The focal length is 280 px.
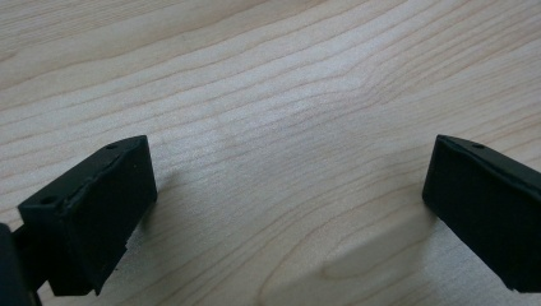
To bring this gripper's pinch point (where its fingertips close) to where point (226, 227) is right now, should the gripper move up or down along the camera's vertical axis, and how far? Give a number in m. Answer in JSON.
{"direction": "down", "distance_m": 0.024}

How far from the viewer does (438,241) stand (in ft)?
0.32

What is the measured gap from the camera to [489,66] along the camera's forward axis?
124 millimetres

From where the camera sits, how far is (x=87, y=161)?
0.229 ft

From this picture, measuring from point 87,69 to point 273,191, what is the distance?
0.10 metres

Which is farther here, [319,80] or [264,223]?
[319,80]

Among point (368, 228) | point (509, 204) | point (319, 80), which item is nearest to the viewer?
point (509, 204)

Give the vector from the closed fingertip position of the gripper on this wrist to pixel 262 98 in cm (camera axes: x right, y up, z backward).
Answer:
(-1.3, 2.5, -0.5)

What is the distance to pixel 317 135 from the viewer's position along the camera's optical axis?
0.363 ft

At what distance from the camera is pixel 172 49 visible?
12.5 centimetres

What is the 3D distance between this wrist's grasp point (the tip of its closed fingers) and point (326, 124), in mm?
19

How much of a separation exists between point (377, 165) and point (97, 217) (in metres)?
0.09

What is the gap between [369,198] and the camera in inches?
4.01

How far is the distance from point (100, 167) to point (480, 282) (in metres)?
0.12

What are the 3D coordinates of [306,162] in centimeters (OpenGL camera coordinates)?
(1.4, -0.4, -10.7)

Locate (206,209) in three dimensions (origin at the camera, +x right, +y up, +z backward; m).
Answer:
(-0.023, -0.020, -0.100)

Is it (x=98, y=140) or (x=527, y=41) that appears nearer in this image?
(x=98, y=140)

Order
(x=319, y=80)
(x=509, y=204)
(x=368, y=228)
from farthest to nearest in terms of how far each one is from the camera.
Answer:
(x=319, y=80) → (x=368, y=228) → (x=509, y=204)

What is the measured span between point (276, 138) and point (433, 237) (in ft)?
0.22

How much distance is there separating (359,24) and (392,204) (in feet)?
0.28

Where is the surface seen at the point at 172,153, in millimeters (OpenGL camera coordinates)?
(-38, 0, -107)

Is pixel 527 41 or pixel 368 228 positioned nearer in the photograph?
pixel 368 228

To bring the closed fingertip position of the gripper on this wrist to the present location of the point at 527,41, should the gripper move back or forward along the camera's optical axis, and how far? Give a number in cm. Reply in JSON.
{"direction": "forward", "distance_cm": 1.8}

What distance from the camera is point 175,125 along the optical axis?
0.11 metres

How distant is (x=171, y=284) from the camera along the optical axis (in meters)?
0.09

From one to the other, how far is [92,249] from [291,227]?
0.06m

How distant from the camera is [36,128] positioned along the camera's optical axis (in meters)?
0.11
